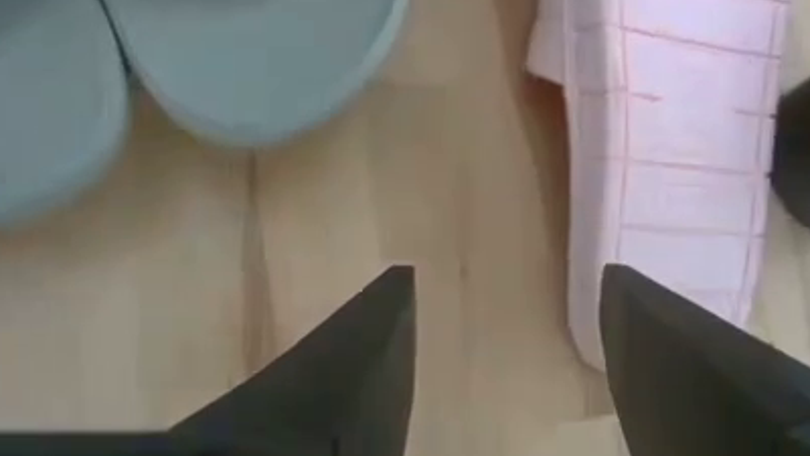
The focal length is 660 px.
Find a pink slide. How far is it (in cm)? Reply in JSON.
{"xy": [659, 31], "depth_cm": 26.1}
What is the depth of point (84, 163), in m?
0.18
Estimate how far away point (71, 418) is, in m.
0.24
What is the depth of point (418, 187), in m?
0.28
